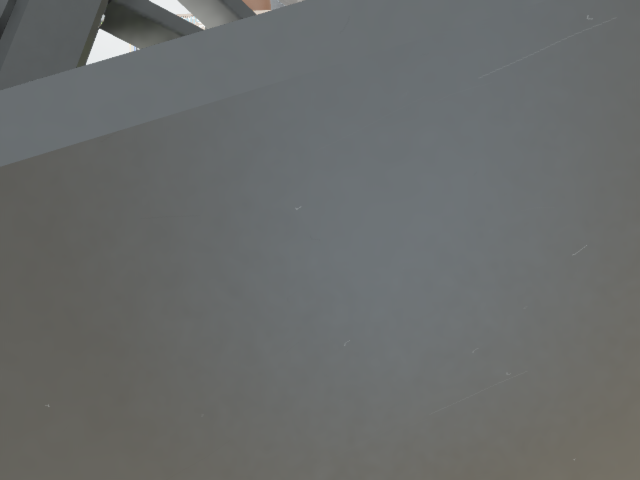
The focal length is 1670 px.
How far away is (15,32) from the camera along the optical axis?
0.514 m

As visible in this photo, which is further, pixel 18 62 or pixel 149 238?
pixel 18 62

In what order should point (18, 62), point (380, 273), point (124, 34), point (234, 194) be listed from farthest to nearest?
point (124, 34) → point (18, 62) → point (380, 273) → point (234, 194)

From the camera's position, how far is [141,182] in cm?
38.8

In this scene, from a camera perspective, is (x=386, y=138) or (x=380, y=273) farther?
(x=380, y=273)

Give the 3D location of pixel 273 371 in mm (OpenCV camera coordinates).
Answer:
(-14, 39, 496)

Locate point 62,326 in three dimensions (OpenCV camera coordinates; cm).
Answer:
(-6.6, 2.2, 42.9)

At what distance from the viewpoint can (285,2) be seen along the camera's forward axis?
1054 millimetres

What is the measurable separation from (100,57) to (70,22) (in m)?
0.519

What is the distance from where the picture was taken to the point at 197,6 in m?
0.603

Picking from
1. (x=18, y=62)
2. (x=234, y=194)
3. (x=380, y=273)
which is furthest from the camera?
(x=18, y=62)

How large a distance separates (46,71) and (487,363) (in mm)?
172

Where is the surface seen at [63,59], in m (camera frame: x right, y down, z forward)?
(-0.080, -0.056, 0.521)

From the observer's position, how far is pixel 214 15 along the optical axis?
23.71 inches

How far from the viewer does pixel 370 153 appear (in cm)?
41.5

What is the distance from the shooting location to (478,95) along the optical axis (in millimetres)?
412

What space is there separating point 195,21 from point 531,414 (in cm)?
42.9

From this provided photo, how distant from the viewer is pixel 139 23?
22.65 inches

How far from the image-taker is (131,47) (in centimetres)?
94.8

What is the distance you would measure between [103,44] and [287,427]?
55.9cm

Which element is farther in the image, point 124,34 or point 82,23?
point 124,34

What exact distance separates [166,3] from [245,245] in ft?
2.155
